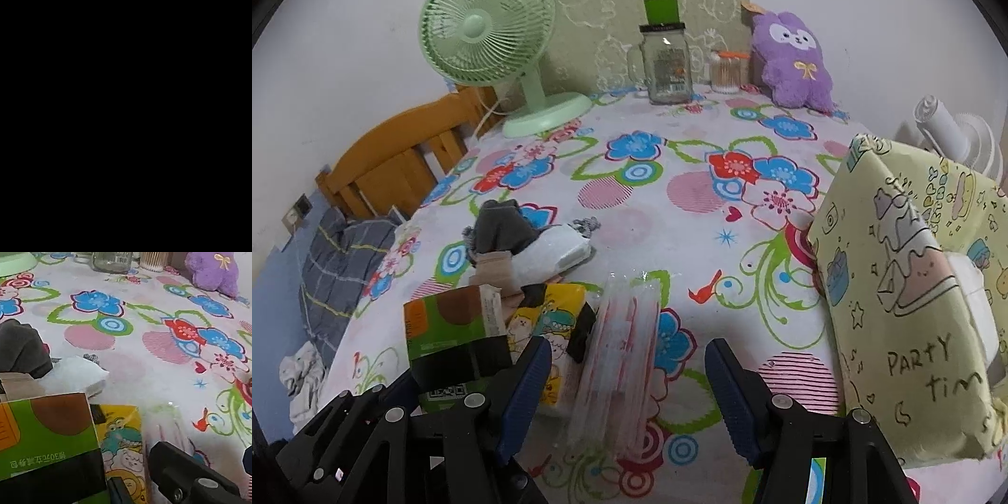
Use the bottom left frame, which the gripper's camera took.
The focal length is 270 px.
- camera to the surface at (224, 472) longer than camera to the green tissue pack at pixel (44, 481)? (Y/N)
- Y.
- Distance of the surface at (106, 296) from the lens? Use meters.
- Somewhere near 0.375m.
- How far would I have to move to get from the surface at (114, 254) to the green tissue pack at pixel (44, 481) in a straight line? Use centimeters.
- ~45.0cm
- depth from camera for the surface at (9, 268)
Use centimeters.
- Around 40.2cm.
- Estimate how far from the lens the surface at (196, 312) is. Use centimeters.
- Depth: 40.9cm.
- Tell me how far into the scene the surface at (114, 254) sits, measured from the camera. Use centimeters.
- Maybe 45.3cm.
